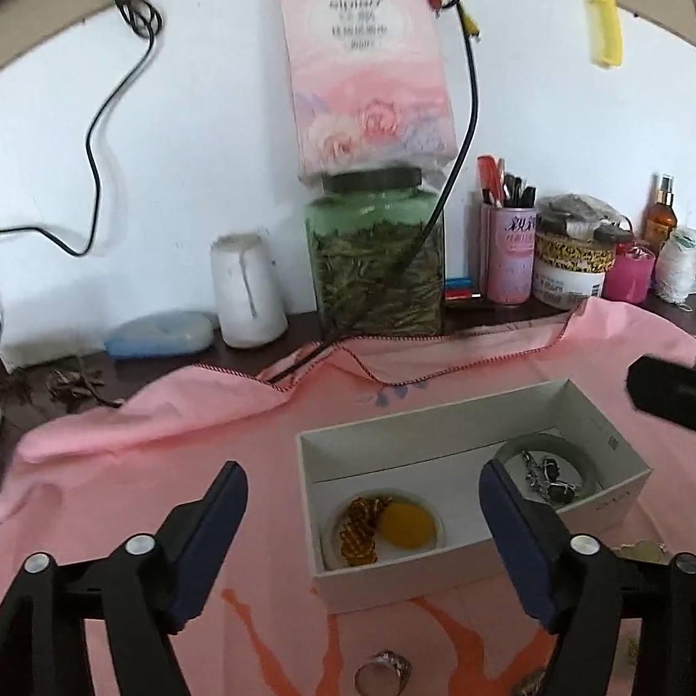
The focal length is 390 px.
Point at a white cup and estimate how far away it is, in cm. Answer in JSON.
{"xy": [245, 288], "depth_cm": 37.5}
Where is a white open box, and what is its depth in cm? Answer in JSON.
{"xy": [464, 575], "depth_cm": 17.0}
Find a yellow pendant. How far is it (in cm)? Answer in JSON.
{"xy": [408, 524], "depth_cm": 20.2}
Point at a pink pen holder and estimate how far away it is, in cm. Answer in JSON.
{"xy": [513, 250], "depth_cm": 40.2}
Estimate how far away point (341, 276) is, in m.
0.320
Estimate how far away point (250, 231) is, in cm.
41.0
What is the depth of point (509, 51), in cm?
32.6
